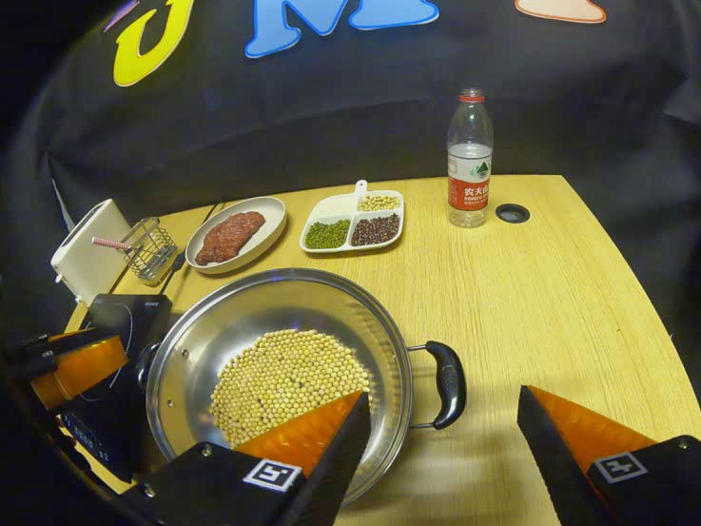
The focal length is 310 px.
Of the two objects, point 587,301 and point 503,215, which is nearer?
point 587,301

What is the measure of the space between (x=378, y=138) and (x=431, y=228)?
0.759 ft

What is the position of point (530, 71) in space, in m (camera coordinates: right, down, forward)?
(0.265, -0.373, 0.346)

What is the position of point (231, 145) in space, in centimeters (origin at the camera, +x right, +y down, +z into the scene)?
(-26.9, -27.5, 57.1)

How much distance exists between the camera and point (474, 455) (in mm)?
189

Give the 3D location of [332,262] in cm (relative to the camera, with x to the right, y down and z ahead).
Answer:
(-2.6, -0.2, 44.0)

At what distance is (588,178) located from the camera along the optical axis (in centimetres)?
44.5

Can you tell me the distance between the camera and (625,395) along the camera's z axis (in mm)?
166

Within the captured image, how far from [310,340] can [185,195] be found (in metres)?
0.59

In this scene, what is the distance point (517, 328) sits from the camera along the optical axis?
27.0cm

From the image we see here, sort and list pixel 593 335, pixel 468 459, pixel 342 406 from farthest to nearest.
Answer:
pixel 593 335 > pixel 468 459 > pixel 342 406

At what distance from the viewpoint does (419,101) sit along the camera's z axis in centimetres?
44.7

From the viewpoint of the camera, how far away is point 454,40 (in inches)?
13.77

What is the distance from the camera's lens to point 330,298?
12.29 inches

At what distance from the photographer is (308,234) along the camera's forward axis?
1.593 feet

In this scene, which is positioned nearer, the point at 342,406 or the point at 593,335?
the point at 342,406

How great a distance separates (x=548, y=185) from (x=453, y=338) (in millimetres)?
404

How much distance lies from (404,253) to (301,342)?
0.627ft

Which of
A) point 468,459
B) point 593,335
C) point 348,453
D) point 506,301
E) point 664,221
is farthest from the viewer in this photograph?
point 664,221

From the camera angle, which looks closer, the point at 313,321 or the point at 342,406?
the point at 342,406

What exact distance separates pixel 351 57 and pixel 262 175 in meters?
0.33

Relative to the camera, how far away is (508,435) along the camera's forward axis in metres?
0.19

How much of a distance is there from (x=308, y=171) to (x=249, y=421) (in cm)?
51.3
